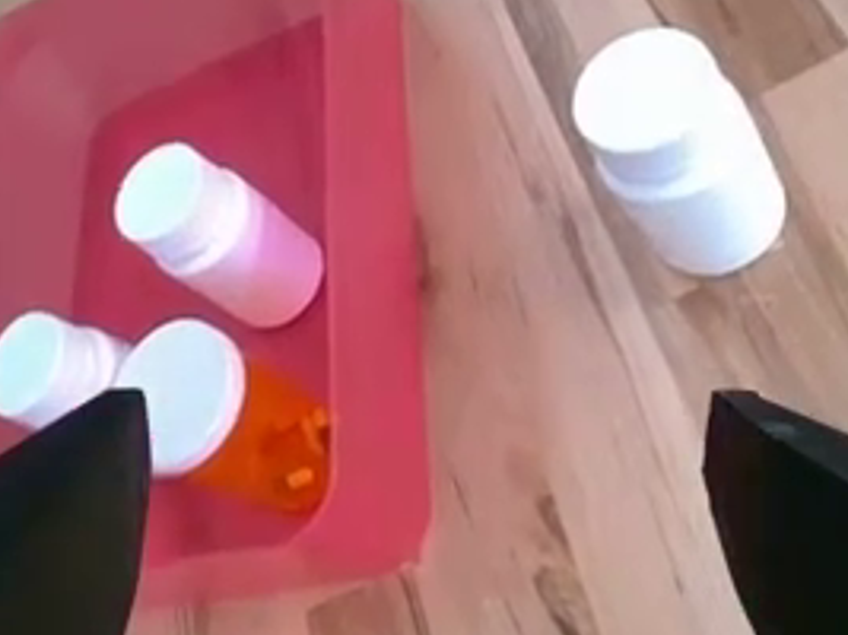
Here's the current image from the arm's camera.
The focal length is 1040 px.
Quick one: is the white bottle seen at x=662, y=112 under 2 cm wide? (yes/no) No
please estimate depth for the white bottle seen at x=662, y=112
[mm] It's about 247 mm away.
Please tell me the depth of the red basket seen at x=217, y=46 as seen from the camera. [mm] 456 mm.
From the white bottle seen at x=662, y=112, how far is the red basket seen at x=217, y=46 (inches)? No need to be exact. Straight line: 10 in.
